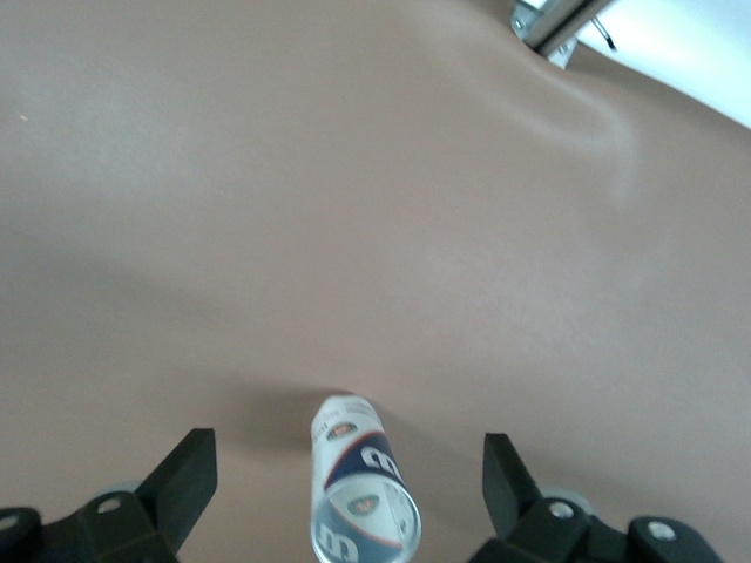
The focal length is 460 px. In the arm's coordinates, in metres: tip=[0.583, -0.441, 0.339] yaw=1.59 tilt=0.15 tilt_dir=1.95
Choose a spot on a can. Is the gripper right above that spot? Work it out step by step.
Can: pixel (360, 475)
Spot straight below the gripper: (326, 333)
Offset right in the image ≈ 0.018 m
Offset up in the image ≈ -0.076 m
Image right, in the arm's axes = (cos(yaw), sin(yaw)) = (cos(1.59), sin(1.59)) = (-0.019, 1.000)
Image up, in the arm's axes = (-sin(yaw), cos(yaw)) = (-1.000, -0.019)
Move = offset right * image right + offset up * image up = 0.018 * (-0.019, 1.000) + (-0.076) * (-1.000, -0.019) = (0.076, 0.019) m
New position = tip + move = (0.583, -0.441) + (0.076, 0.019) = (0.659, -0.422) m
Length of the move = sqrt(0.076^2 + 0.019^2) = 0.078 m
Lined up (within 0.02 m)? 0.078 >= 0.02, so no
